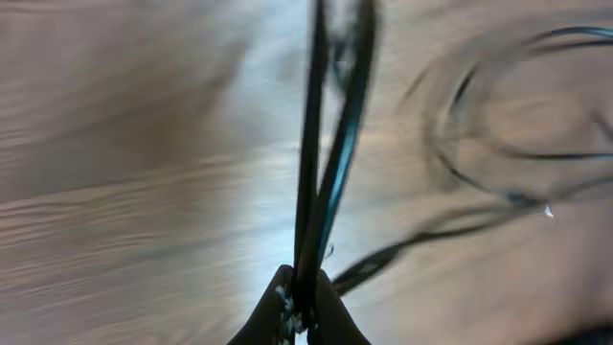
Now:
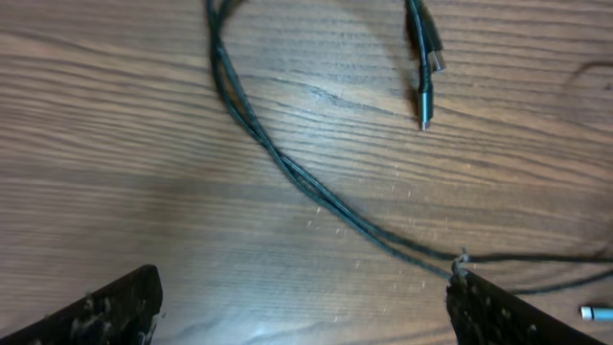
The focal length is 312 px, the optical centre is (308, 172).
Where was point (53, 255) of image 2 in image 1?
[168, 298]
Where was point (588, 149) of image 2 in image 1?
[506, 116]
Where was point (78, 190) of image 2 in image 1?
[168, 260]
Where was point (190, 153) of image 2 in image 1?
[227, 217]
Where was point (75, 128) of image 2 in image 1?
[151, 227]
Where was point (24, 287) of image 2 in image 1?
[160, 319]
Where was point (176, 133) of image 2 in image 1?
[214, 208]
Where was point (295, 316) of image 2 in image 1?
hidden
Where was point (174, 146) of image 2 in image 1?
[216, 216]
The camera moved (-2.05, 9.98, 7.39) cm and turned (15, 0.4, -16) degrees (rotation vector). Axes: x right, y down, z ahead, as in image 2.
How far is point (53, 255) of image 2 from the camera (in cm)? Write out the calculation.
Match in image 1: (168, 298)
Lens distortion: small
With the camera's turn undone = (168, 298) rotated by (-15, -0.4, 16) degrees = (100, 352)
Disparity in y = 352 − 255 = 97 px
Pixels from centre = 352 − 172 = 180 px
Depth = (focal length × move down − pixels from centre × move ahead) / disparity = (312 × 9.98 − 180 × 7.39) / 97 = (3113.76 − 1330.2) / 97 = 1783.56 / 97 = 18.4 cm
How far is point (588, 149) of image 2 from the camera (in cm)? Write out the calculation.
Match in image 1: (506, 116)
Lens distortion: small
With the camera's turn undone = (506, 116) rotated by (-15, -0.4, 16) degrees = (501, 254)
Disparity in y = 254 − 149 = 105 px
Pixels from centre = 254 − 172 = 82 px
Depth = (focal length × move down − pixels from centre × move ahead) / disparity = (312 × 9.98 − 82 × 7.39) / 105 = (3113.76 − 605.98) / 105 = 2507.78 / 105 = 23.9 cm
